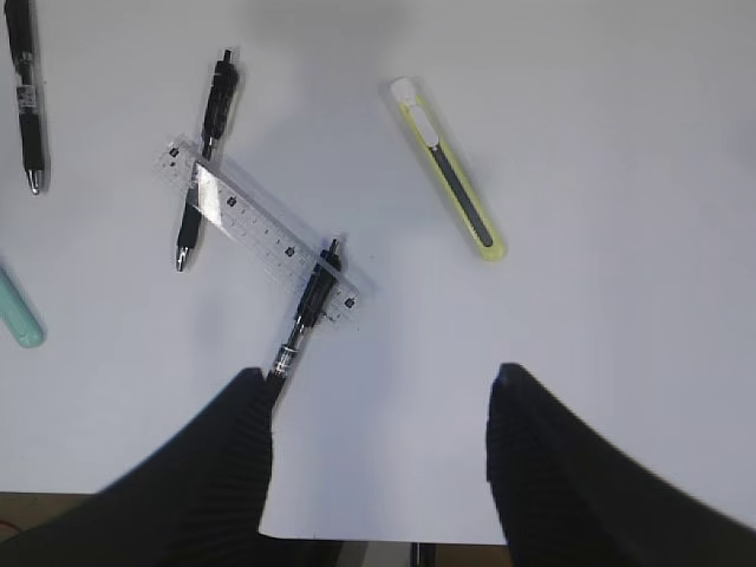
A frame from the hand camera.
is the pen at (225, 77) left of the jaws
Yes.
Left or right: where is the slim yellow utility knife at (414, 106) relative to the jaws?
right
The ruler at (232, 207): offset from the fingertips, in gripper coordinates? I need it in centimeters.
In the gripper's own frame, the offset from the fingertips to the ruler at (232, 207) is 8.6 cm to the left, 4.9 cm down and 25.4 cm forward.
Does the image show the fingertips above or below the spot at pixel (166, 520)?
In the image, the fingertips are above the spot at pixel (166, 520).
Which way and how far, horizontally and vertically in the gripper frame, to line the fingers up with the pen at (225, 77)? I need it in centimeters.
The in-plane displacement from the gripper axis to the pen at (225, 77) amounts to 9.0 cm to the left and 2.6 cm up.
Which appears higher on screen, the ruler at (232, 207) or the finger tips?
The ruler at (232, 207) is higher in the image.
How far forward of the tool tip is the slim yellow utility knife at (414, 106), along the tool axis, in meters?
Still 0.267 m.
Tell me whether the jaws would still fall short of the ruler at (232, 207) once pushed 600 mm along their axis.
No.
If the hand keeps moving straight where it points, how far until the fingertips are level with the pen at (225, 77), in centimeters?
Approximately 29.3 cm.
